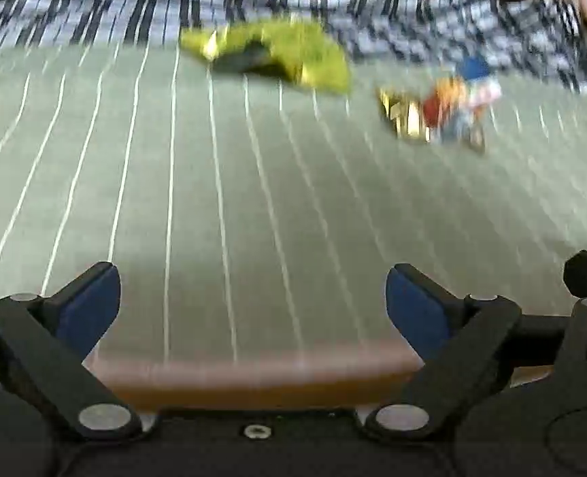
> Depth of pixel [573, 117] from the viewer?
About 48.8 centimeters.
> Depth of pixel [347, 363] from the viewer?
About 23.1 centimeters.
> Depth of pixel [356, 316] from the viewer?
About 25.1 centimeters.
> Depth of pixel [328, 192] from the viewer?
About 33.0 centimeters.
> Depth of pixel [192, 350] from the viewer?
About 22.0 centimeters.
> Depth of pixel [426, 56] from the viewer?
About 56.3 centimeters.
